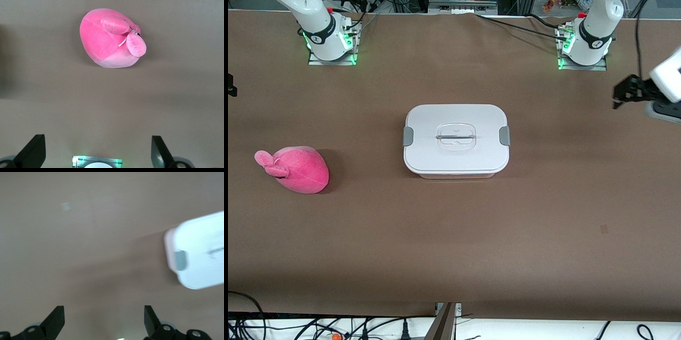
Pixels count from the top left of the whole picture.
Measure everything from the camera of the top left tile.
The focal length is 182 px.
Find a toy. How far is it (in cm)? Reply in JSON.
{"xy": [110, 38], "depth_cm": 42.1}
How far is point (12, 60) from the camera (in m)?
0.599
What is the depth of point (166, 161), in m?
0.114
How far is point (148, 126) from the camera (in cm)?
67.0
